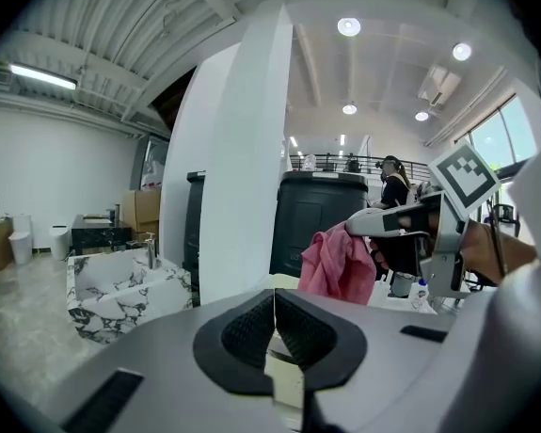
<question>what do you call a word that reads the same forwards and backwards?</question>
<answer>it's called a palindrome.</answer>
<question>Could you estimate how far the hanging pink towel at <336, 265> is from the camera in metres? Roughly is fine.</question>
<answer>0.16</answer>
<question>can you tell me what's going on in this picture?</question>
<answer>a black-jawed gripper is in the foreground of a bright white room, with another gripper device holding a pink cloth on the right, a marbled sink on the left and a person in a dark cap in the background.</answer>
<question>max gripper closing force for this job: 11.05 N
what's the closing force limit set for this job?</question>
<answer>11.05 N</answer>
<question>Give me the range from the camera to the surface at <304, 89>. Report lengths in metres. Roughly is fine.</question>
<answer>4.18</answer>
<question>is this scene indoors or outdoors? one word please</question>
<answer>indoors</answer>
